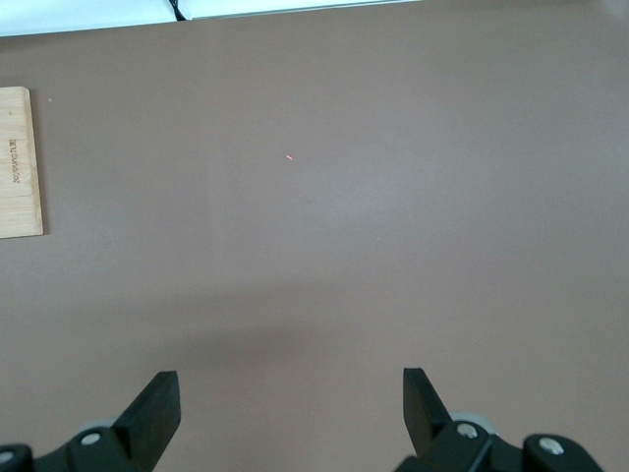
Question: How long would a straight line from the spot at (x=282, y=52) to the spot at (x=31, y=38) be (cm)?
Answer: approx 40.6cm

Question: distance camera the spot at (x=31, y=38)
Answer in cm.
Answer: 61.2cm, roughly.

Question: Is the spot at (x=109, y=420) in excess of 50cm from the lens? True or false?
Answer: True

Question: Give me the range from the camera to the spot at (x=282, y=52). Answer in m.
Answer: Estimated at 0.616m.

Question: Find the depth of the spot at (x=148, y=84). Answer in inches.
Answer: Its depth is about 24.2in.

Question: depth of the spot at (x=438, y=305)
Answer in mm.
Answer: About 626mm from the camera.

